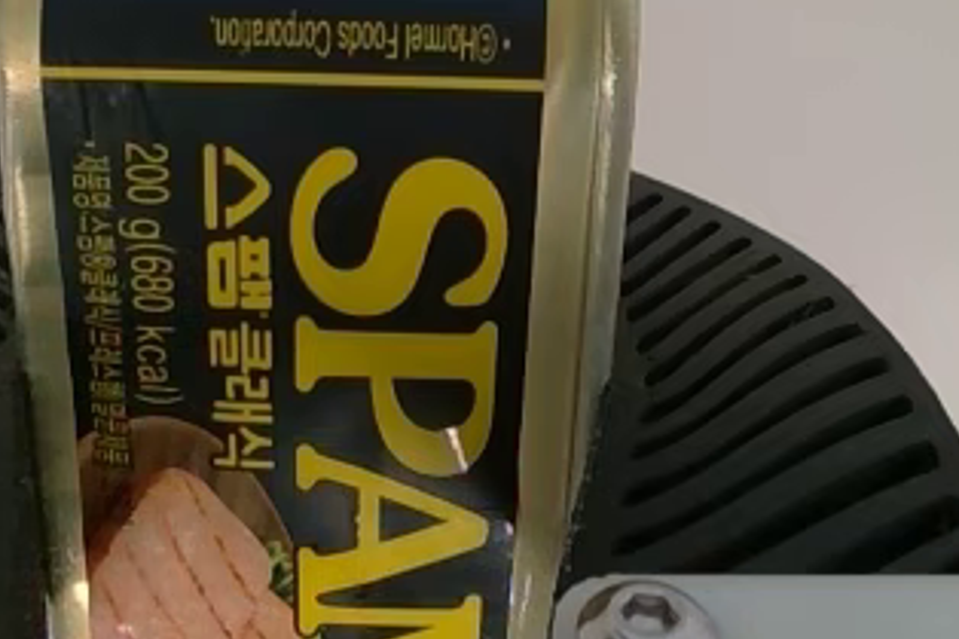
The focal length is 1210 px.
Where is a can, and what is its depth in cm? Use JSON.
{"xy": [316, 90], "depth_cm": 8.4}
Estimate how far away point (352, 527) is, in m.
0.095
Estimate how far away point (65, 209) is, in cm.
8.7
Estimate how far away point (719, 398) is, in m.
0.088
